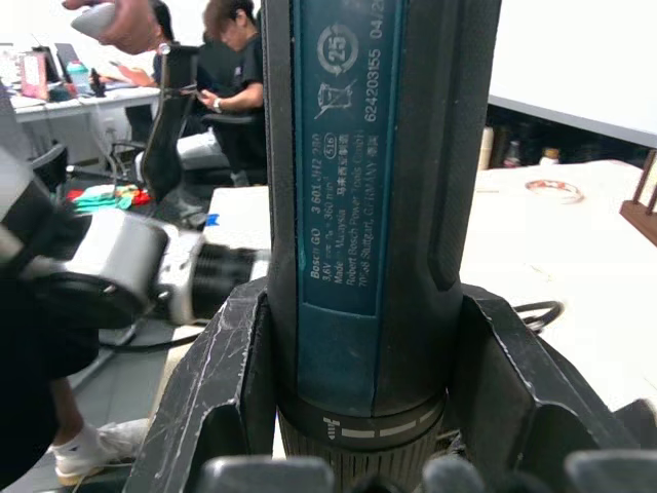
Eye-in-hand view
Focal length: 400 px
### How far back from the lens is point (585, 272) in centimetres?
45.0 cm.

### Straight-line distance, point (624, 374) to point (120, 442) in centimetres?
110.3 cm.

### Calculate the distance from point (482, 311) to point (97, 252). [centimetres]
23.8 cm.

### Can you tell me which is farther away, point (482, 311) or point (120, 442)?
Point (120, 442).

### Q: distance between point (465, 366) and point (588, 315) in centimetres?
38.3 cm.

